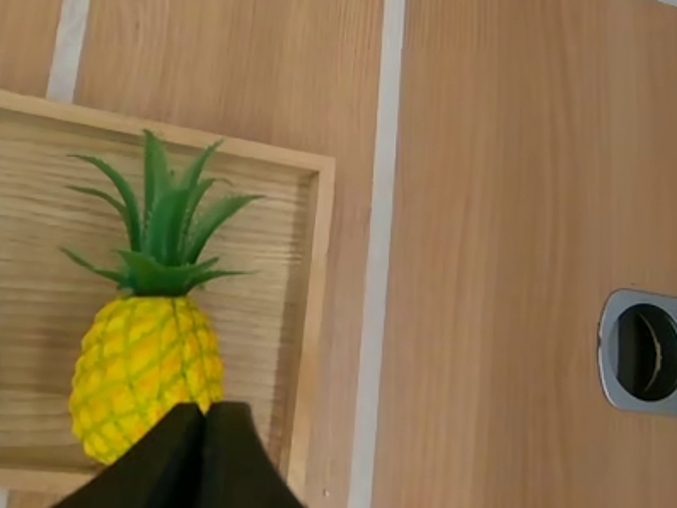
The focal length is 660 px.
What distance is pixel (x=497, y=109) from the camera at (centimetres)?

37.8 cm.

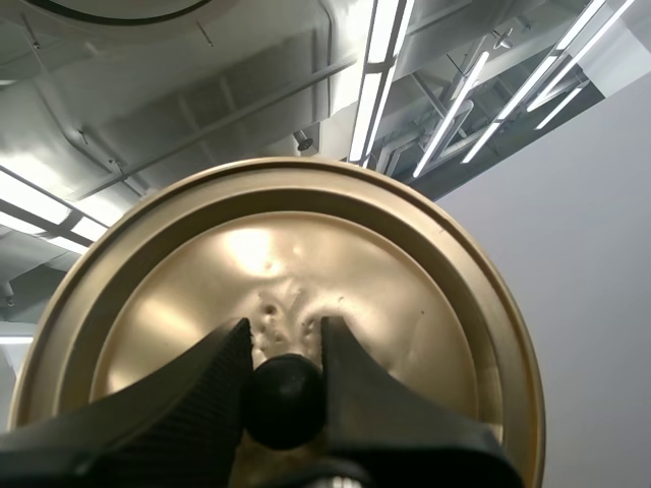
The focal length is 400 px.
What distance is pixel (x=41, y=140) from the camera at (centimetres)?

170.5 cm.

